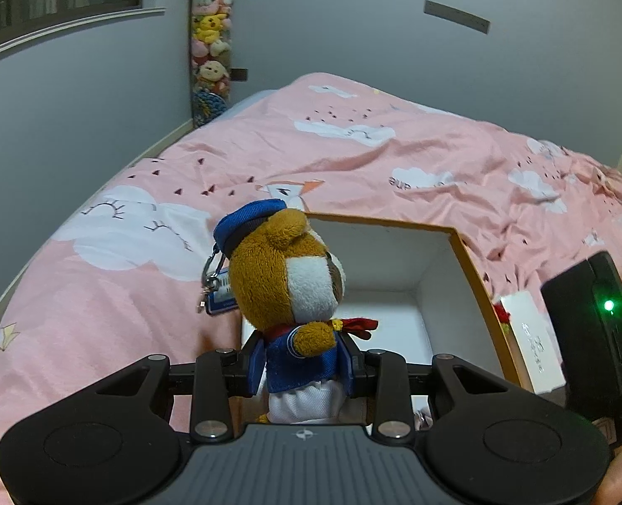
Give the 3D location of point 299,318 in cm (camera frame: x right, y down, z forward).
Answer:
(-0.5, 2.6, 12.1)

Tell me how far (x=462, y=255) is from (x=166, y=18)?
6.267 feet

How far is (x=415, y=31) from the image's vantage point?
144.0cm

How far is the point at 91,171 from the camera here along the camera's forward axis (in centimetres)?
119.6

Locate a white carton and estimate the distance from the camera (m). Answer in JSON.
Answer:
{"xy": [532, 340], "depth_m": 0.301}

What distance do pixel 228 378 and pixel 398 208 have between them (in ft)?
1.497

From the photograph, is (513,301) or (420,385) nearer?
(420,385)

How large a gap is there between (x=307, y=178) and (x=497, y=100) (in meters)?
1.847

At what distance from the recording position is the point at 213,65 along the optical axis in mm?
1638

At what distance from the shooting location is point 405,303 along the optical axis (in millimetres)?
372

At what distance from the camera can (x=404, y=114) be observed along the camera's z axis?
2.405 feet

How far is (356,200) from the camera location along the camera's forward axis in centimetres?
47.8

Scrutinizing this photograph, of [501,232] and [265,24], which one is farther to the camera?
[265,24]

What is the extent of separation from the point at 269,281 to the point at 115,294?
0.513 ft

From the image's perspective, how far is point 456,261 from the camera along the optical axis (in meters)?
0.303

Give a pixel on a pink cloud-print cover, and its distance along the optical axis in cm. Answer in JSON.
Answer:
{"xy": [344, 152], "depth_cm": 57.4}

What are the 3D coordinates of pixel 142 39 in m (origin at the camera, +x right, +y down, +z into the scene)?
(-0.867, -1.127, 1.158)

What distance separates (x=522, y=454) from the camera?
0.140 feet

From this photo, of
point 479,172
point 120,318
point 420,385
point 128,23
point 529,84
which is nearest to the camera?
point 420,385
